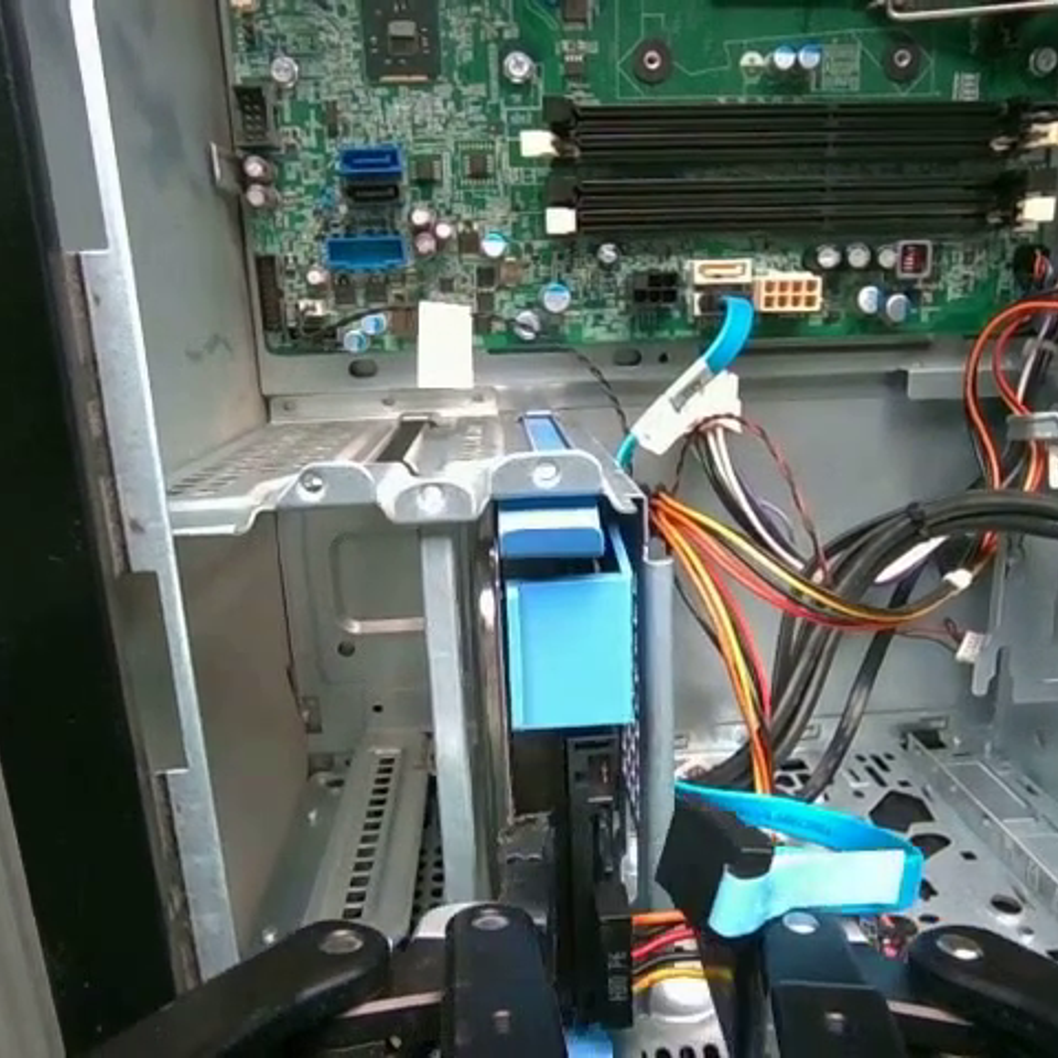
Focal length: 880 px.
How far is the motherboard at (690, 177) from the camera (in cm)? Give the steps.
Real size ≈ 24.1 cm
Edges: (241, 177), (1052, 177)
Size in the image = 1052 - 241 = 811 px
Distance from the camera = focal length × real size / size in the image = 880 × 24.1 / 811 = 26.2 cm
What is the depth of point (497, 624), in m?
0.155
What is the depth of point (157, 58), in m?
0.201
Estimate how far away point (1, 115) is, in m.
0.108
